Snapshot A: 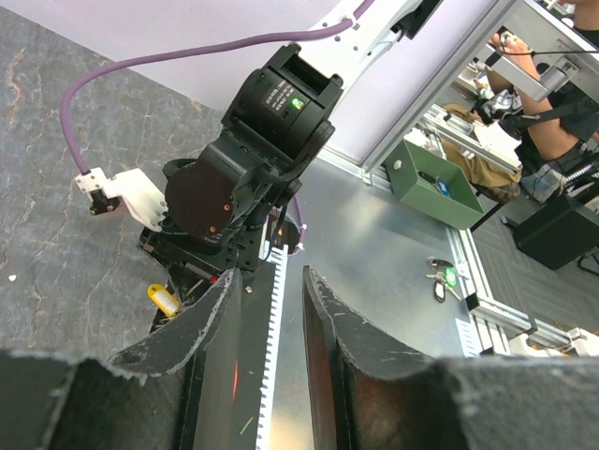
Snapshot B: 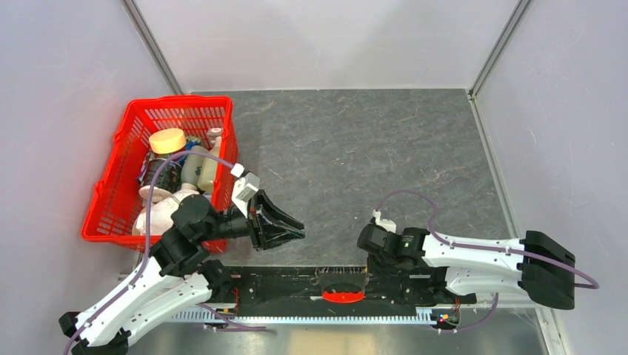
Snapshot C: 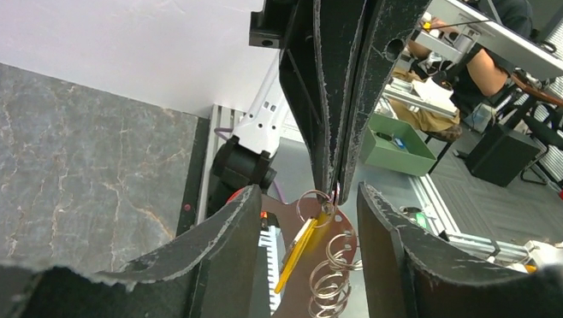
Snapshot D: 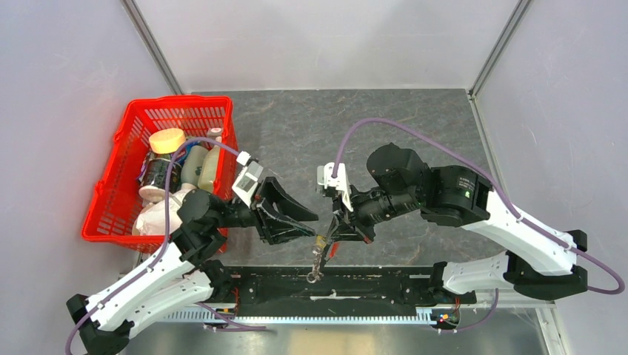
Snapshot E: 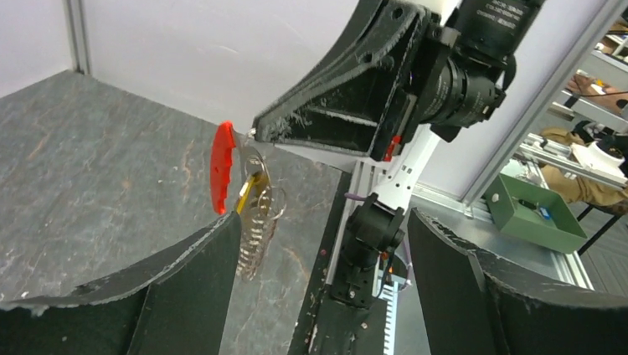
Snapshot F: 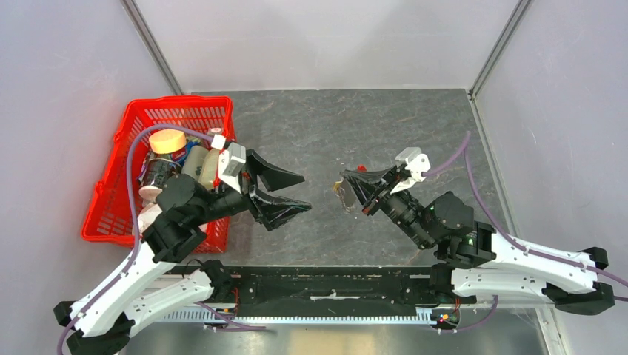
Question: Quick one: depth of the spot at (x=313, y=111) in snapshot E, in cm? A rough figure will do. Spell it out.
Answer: Twenty-two centimetres.

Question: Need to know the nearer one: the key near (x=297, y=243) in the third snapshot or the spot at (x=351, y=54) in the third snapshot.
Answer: The spot at (x=351, y=54) in the third snapshot.

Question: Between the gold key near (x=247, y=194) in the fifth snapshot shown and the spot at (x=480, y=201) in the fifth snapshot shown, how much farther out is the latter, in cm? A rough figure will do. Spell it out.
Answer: Seventy centimetres.

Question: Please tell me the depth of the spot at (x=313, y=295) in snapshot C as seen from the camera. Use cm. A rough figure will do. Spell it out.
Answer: Twenty-one centimetres.

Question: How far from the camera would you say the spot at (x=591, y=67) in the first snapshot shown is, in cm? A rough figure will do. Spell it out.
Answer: Seventy-eight centimetres.

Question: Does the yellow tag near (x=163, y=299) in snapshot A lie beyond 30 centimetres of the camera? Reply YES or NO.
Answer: YES.

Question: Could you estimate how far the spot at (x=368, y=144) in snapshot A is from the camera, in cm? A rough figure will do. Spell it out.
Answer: Eighty-nine centimetres.

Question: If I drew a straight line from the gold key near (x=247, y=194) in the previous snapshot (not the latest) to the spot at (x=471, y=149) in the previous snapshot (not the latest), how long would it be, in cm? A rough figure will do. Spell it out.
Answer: Seventy-three centimetres.

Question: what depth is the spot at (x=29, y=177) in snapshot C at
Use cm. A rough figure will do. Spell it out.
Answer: Fifty-four centimetres.

